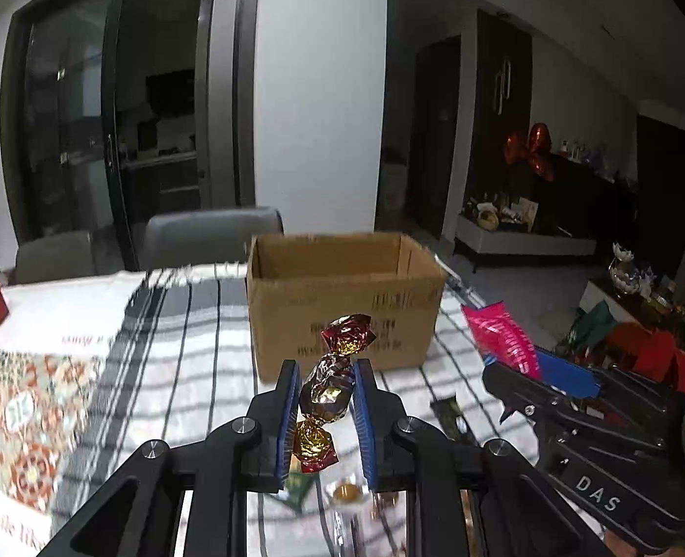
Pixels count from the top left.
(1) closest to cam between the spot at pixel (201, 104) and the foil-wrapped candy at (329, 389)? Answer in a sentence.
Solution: Of the spot at pixel (201, 104) and the foil-wrapped candy at (329, 389), the camera is closer to the foil-wrapped candy at (329, 389).
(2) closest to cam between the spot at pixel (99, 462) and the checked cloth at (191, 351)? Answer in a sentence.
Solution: Of the spot at pixel (99, 462) and the checked cloth at (191, 351), the camera is closer to the spot at pixel (99, 462).
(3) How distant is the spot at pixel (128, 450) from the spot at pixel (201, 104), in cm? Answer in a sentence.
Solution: The vector from the spot at pixel (201, 104) to the spot at pixel (128, 450) has a length of 156.6 cm.
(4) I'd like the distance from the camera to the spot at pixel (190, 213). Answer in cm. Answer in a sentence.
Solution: The camera sees the spot at pixel (190, 213) at a depth of 68.5 cm.
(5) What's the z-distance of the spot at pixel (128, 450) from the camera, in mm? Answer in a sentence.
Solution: The spot at pixel (128, 450) has a depth from the camera of 246 mm.
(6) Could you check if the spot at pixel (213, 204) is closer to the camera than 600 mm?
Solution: nope
